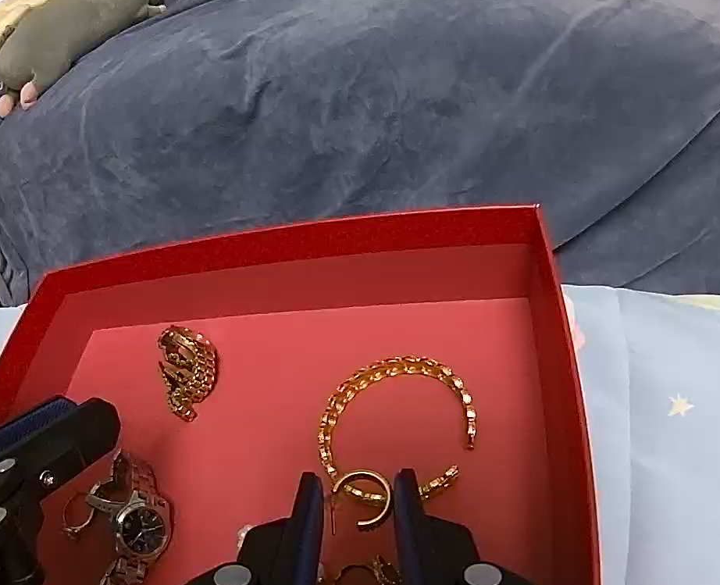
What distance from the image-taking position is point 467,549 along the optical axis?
0.085 meters

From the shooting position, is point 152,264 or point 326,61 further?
point 326,61

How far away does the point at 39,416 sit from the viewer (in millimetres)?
136

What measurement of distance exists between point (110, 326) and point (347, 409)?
15.1 centimetres

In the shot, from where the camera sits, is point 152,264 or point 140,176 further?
point 140,176

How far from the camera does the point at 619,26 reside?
459 mm

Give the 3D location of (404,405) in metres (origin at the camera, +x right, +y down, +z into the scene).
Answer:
(0.017, 0.042, 0.178)

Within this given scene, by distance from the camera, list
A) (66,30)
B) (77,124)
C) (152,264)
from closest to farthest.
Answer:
(152,264) → (77,124) → (66,30)

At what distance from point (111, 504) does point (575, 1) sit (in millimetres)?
670

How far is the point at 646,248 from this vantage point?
56.5 cm

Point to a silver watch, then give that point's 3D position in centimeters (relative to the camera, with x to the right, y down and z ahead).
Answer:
(133, 526), at (-8.5, 8.5, 15.0)

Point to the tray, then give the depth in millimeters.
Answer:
(294, 240), 191 millimeters

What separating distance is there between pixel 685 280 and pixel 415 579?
652 mm

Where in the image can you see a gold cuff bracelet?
(395, 412)

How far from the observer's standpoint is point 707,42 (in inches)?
16.78

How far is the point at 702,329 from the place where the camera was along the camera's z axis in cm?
16.4

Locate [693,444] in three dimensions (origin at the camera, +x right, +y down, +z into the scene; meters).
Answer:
(0.120, 0.049, 0.135)

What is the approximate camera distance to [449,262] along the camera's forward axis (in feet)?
0.623

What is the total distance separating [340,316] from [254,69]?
527 mm

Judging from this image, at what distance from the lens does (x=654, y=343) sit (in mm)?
167
